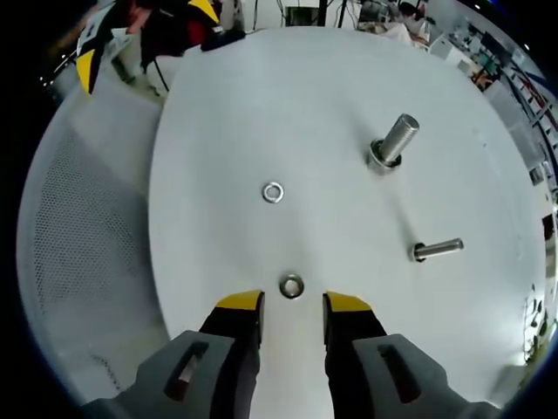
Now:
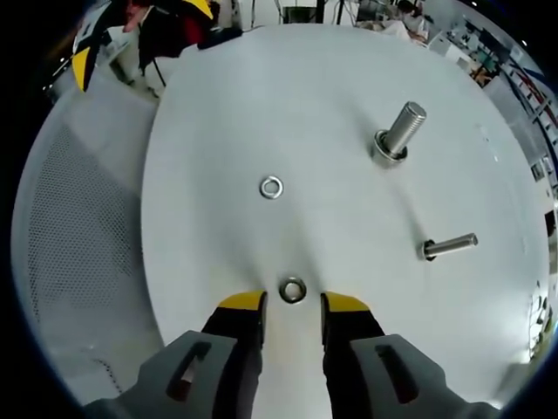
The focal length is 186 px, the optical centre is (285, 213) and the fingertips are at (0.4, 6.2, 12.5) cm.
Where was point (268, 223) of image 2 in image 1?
[270, 226]
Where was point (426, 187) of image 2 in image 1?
[419, 192]
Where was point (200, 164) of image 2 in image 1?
[204, 169]
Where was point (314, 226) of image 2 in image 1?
[311, 229]
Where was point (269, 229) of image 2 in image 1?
[270, 231]
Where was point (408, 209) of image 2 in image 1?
[401, 214]
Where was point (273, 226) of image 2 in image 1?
[274, 228]
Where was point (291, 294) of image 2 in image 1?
[290, 290]
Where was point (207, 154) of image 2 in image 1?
[211, 159]
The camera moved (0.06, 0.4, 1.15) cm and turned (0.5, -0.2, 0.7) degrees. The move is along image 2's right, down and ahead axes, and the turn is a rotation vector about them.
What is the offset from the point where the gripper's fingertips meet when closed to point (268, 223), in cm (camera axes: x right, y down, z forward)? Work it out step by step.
Same point in image 1: (270, 226)
Lens distortion: small
Without the rotation = (270, 226) rotated by (-0.5, 0.2, -0.7) degrees = (271, 228)
Shift in y = 228 − 223 = 5 px, too small to triangulate
Estimated depth ≈ 13.4 cm
Right of the camera = (x − centre x) × depth / focal length = (268 − 285) × 13.4 / 186 = -1.2 cm
Down from the camera = (y − centre y) × depth / focal length = (223 − 213) × 13.4 / 186 = 0.7 cm
From the fingertips = (right, down, depth) − fingertips = (-1.2, 0.7, 13.4) − (0.4, 6.2, 12.5) = (-1.6, -5.5, 0.9) cm
Would closing now pinch that exact spot? no
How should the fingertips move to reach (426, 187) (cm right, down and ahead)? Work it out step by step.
Same point in image 1: (419, 192)
Lens distortion: too large to triangulate
Estimated depth ≈ 14.2 cm
Right of the camera ≈ 13.8 cm
Down from the camera ≈ -2.6 cm
From the fingertips = (right, down, depth) − fingertips = (13.8, -2.6, 14.2) − (0.4, 6.2, 12.5) = (13.4, -8.8, 1.7) cm
Would closing now pinch that exact spot? no
